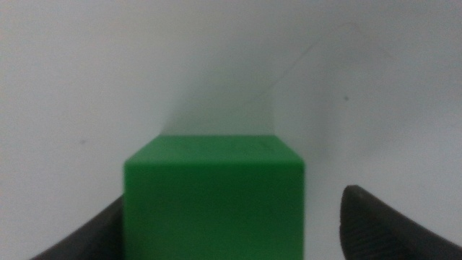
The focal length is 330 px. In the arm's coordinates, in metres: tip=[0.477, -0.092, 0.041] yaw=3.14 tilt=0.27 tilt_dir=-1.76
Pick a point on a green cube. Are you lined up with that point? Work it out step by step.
Green cube: pixel (214, 195)
Where the gripper would land: (244, 210)
Error right in the picture ~ -0.010 m
Error up in the picture ~ 0.013 m
Picture right, in the arm's axes = (cos(yaw), sin(yaw)) = (cos(3.14), sin(3.14)) = (-1.000, 0.002)
Picture up, in the arm's axes = (-sin(yaw), cos(yaw)) = (-0.002, -1.000)
Move = error right * picture right + error up * picture up = -0.010 * (-1.000, 0.002) + 0.013 * (-0.002, -1.000) = (0.010, -0.013) m
New position = tip + move = (0.477, -0.092) + (0.010, -0.013) = (0.487, -0.105) m
Distance to move = sqrt(0.010**2 + (-0.013)**2) = 0.016 m
Lined up (within 0.02 m)? 0.016 < 0.02, so yes
